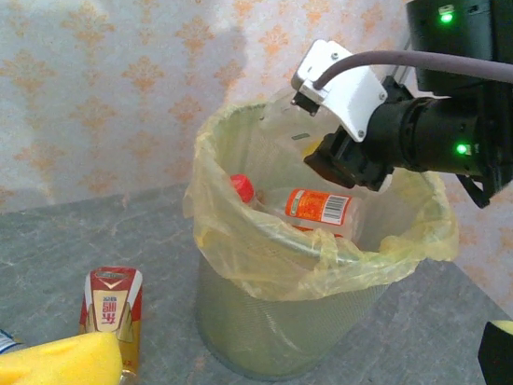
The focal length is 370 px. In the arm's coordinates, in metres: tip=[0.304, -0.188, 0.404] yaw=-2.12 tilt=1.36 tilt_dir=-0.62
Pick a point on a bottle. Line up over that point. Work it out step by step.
Bottle: pixel (317, 207)
Where the gripper would land: below the image
Gap right in the image ≈ 0.078 m
Gap up in the image ≈ 0.285 m
Image right, in the arm's axes = (cos(yaw), sin(yaw)) = (cos(-2.12), sin(-2.12)) = (-0.522, -0.853)
Image up, in the arm's axes = (-sin(yaw), cos(yaw)) = (0.853, -0.522)
Move = gap right · image right + gap up · image up = 0.078 · (-0.522, -0.853) + 0.285 · (0.853, -0.522) = (0.202, -0.215) m
Target = tip + move = (0.304, -0.188) + (0.202, -0.215) = (0.506, -0.403) m
Length of the move = √(0.202² + (-0.215)²) = 0.295 m
Lined up to begin with (within 0.02 m)? 0.295 ≥ 0.02, so no
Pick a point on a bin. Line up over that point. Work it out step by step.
Bin: pixel (280, 335)
Where the gripper would land: below the image
Gap right in the image ≈ 0.064 m
Gap up in the image ≈ 0.171 m
Image right, in the arm's axes = (cos(yaw), sin(yaw)) = (cos(-2.12), sin(-2.12)) = (-0.522, -0.853)
Image up, in the arm's axes = (-sin(yaw), cos(yaw)) = (0.853, -0.522)
Move = gap right · image right + gap up · image up = 0.064 · (-0.522, -0.853) + 0.171 · (0.853, -0.522) = (0.112, -0.144) m
Target = tip + move = (0.304, -0.188) + (0.112, -0.144) = (0.416, -0.332) m
Length of the move = √(0.112² + (-0.144)²) = 0.182 m
Lined up to begin with (within 0.02 m)? 0.182 ≥ 0.02, so no
